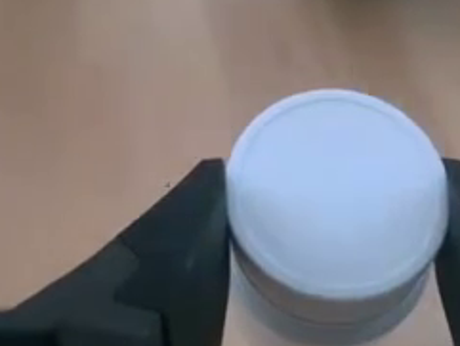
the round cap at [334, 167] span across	3.4 centimetres.
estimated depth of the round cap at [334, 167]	9.8 centimetres.
